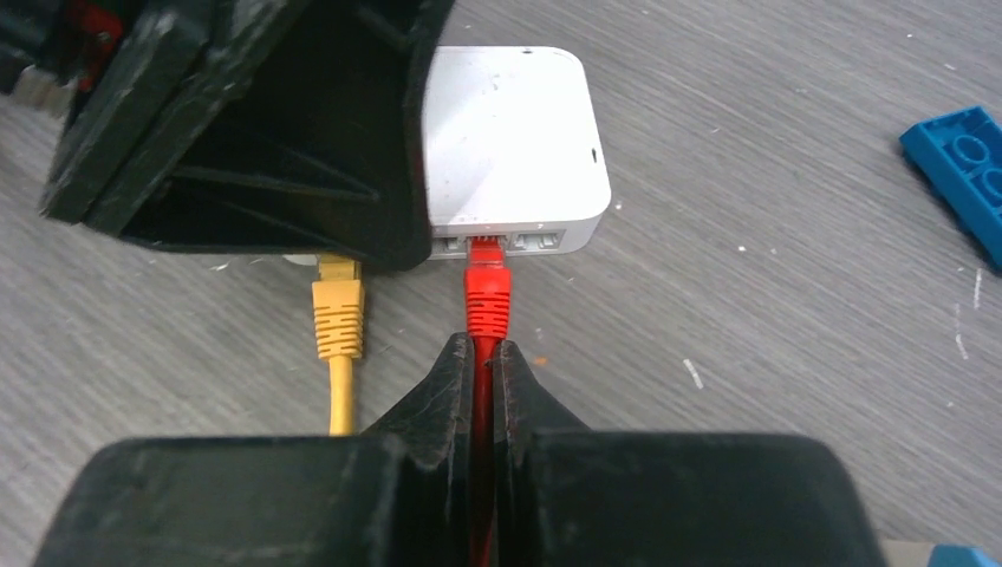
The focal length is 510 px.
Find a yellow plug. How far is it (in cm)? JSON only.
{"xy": [339, 294], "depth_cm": 14.2}
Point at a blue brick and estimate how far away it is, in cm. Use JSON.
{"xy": [951, 144], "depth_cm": 19.0}
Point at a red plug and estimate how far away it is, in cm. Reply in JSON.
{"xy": [488, 277], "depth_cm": 14.5}
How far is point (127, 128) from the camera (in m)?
0.072
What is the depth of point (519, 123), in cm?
16.0
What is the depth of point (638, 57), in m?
0.210
